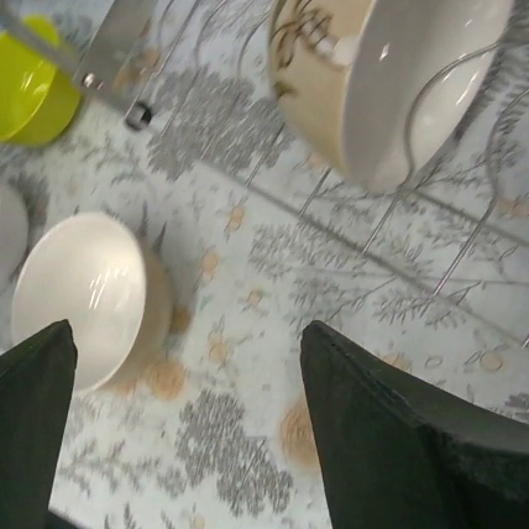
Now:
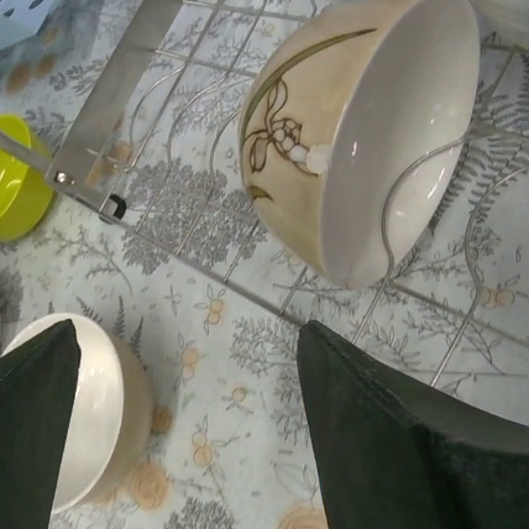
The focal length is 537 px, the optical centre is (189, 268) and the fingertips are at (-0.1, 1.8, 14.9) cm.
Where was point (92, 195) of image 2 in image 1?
[118, 101]
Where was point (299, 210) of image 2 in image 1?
[322, 106]
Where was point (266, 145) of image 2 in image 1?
[294, 38]
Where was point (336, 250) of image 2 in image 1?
[358, 152]
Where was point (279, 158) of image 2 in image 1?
[307, 52]
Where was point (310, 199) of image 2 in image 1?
[334, 94]
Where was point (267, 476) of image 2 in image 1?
[278, 372]
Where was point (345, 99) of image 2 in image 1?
out of view
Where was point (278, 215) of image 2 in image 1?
[302, 112]
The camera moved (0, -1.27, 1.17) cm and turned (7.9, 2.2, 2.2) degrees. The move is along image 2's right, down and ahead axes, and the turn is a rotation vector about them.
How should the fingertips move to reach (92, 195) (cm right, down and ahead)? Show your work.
In image 1: (118, 101)
Lens distortion: small, but the point shifts too little to triangulate reliably
Estimated depth ≈ 38.8 cm
Right of the camera = (x − centre x) × depth / focal length = (92 − 189) × 38.8 / 537 = -7.0 cm
Down from the camera = (y − centre y) × depth / focal length = (195 − 268) × 38.8 / 537 = -5.3 cm
From the fingertips = (right, down, depth) − fingertips = (-7.0, -5.3, 38.8) − (-0.1, 1.8, 14.9) = (-6.9, -7.1, 23.9) cm
Is that point where the fingertips would close? no
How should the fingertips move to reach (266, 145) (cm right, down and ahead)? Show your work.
In image 1: (294, 38)
Lens distortion: small
With the camera's turn undone = (294, 38) rotated by (-7.9, -2.2, -2.2) degrees = (261, 119)
Shift in y = 119 − 145 = -26 px
Pixels from centre = 119 − 268 = -149 px
Depth = (focal length × move down − pixels from centre × move ahead) / shift = (537 × (-1.27) − (-149) × 1.17) / (-26) = (-681.99 − (-174.33)) / (-26) = -507.66 / (-26) = 19.5 cm
Right of the camera = (x − centre x) × depth / focal length = (266 − 189) × 19.5 / 537 = 2.8 cm
Down from the camera = (y − centre y) × depth / focal length = (145 − 268) × 19.5 / 537 = -4.5 cm
From the fingertips = (right, down, depth) − fingertips = (2.8, -4.5, 19.5) − (-0.1, 1.8, 14.9) = (2.9, -6.3, 4.6) cm
Is that point where the fingertips would close? no
